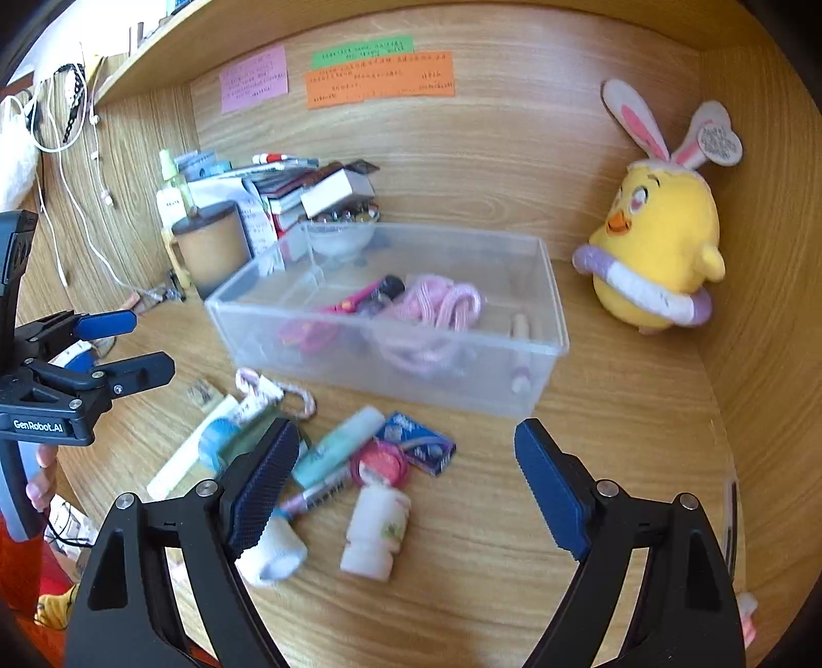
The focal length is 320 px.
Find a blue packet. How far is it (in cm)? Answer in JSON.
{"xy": [418, 449], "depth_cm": 19.4}
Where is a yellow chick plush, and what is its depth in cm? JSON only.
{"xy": [656, 258], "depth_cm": 20.2}
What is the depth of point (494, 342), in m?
0.170
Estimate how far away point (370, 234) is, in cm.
31.5
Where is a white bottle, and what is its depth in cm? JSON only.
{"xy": [375, 535], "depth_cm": 13.6}
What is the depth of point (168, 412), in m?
0.229
